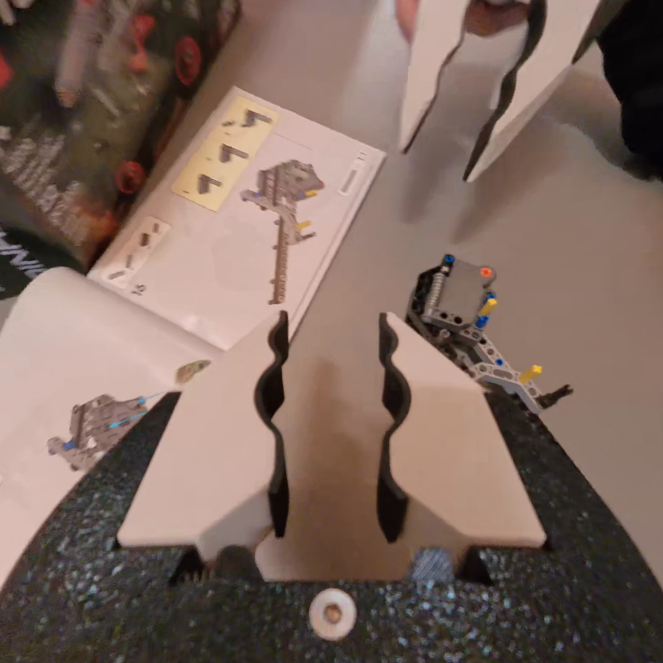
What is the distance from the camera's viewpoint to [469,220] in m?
0.289

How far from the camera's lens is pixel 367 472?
0.700ft

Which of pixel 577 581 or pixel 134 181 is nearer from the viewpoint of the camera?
pixel 577 581

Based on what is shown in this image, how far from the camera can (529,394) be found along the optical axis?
20.7 centimetres

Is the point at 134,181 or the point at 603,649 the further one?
the point at 134,181

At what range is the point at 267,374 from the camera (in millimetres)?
100

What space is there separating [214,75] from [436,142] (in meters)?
0.181

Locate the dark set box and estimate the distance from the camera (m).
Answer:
[32,102], 0.168 m

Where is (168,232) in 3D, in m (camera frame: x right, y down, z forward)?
(-0.107, -0.063, 0.251)

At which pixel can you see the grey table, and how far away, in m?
(566,247), 0.291 m

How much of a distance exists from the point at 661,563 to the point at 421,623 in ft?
0.886

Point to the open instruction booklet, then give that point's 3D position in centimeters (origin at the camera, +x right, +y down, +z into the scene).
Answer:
(265, 208), at (-4.6, -8.4, 26.9)

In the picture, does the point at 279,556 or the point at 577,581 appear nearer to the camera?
the point at 577,581

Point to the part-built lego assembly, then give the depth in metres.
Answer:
(459, 302), 0.225 metres

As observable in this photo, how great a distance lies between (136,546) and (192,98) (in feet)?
1.050

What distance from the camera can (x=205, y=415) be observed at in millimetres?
86

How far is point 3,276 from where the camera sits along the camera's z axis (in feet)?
0.685

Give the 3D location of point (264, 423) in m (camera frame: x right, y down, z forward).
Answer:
(-0.015, 0.021, 0.085)

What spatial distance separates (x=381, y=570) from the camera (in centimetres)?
19.5

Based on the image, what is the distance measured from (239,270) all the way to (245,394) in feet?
0.553

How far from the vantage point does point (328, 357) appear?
237mm
